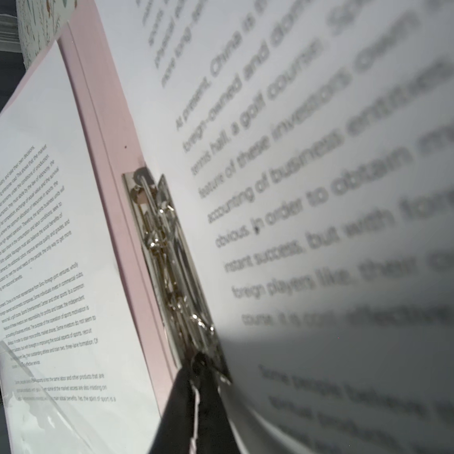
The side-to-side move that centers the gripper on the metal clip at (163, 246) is 12mm to the left.
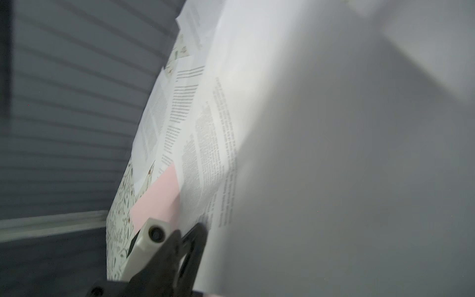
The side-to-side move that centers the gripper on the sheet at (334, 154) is 89mm to the right.
